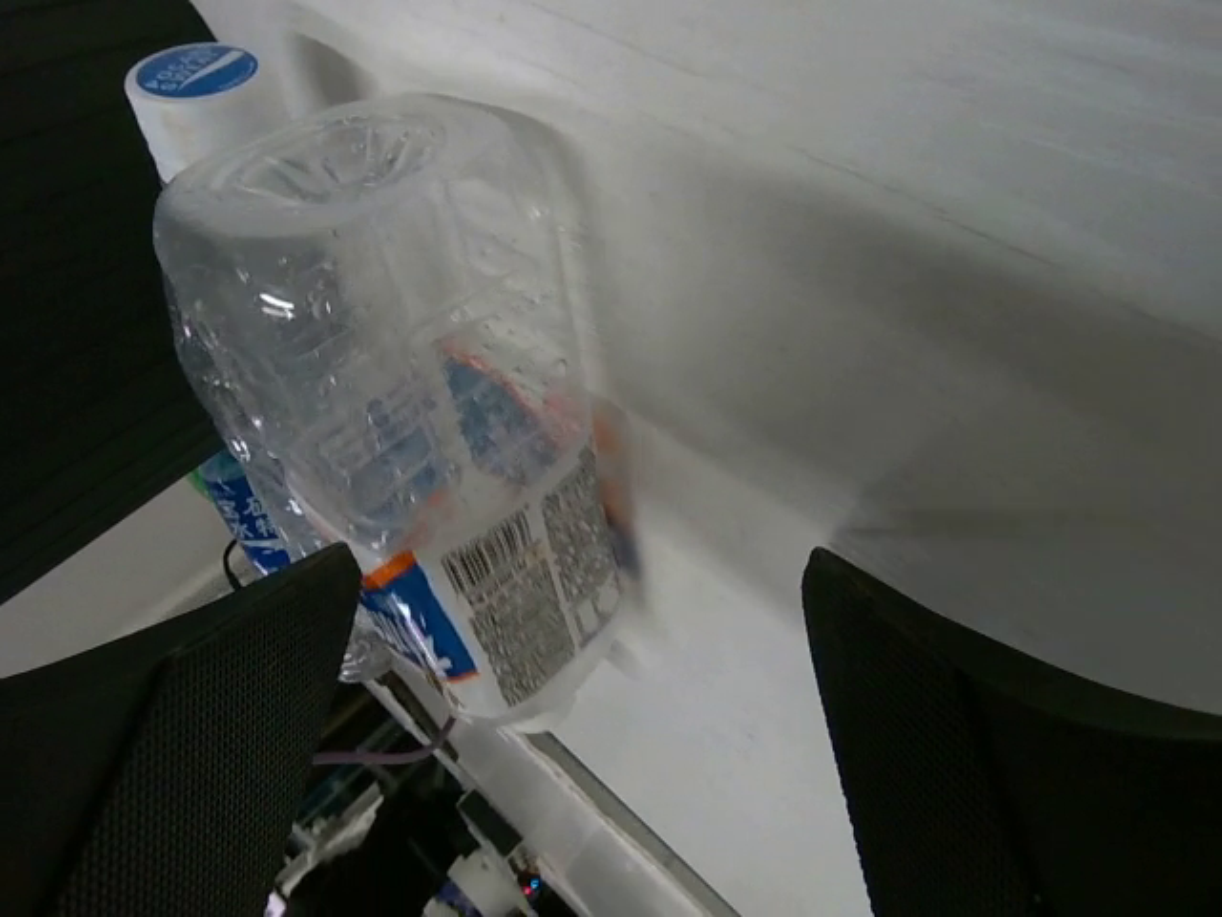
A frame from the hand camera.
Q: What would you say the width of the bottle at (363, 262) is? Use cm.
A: approx. 7.5 cm
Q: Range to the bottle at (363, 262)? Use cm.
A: approx. 13.4 cm
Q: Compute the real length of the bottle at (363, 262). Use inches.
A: approx. 6.2 in
